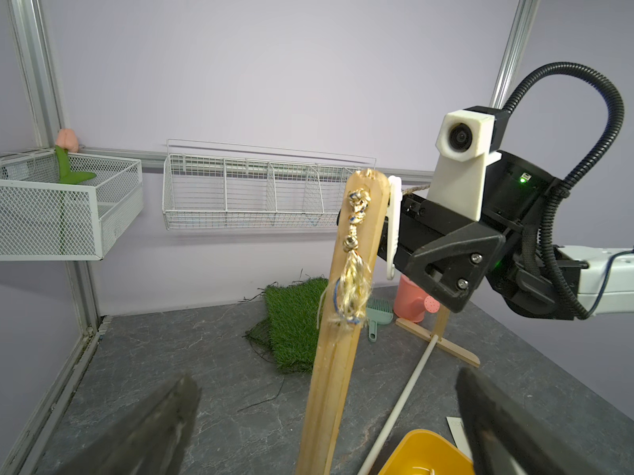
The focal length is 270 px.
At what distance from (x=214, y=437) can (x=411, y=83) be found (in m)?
0.912

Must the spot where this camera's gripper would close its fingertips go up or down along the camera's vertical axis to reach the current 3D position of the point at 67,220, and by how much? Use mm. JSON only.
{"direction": "up", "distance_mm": 71}

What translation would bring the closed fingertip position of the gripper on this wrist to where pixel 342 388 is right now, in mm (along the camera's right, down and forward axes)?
(14, 33, 60)

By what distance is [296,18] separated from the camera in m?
0.623

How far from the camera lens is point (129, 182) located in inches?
23.18

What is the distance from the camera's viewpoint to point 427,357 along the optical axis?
0.667 m

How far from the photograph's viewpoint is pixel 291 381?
1.892 feet

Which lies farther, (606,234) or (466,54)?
(466,54)

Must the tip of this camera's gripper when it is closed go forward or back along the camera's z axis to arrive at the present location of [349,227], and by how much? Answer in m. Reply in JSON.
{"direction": "forward", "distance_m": 0.057}

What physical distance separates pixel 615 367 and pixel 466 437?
0.903 meters

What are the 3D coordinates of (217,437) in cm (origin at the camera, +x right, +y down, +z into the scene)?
(-16.9, 32.0, 46.3)

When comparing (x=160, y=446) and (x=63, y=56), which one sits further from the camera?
(x=63, y=56)

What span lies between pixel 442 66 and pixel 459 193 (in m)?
0.754

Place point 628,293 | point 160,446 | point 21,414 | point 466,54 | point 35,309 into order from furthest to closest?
point 466,54 > point 35,309 > point 21,414 > point 628,293 > point 160,446

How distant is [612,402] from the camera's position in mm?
641

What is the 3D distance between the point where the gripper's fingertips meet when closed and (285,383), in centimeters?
53.5

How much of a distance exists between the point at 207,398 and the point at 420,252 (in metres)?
0.522

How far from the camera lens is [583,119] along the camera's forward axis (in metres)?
0.680

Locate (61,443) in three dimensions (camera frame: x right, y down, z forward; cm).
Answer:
(-40.4, 30.5, 43.1)

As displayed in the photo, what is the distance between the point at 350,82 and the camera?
0.710 m

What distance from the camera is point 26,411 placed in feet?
1.586

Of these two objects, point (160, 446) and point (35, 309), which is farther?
point (35, 309)

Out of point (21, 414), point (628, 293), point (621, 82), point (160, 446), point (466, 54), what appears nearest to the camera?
point (160, 446)

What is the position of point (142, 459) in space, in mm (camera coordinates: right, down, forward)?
(-49, 59, 77)

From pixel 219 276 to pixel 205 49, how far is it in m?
0.535

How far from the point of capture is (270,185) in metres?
0.740

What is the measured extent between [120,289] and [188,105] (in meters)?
0.478
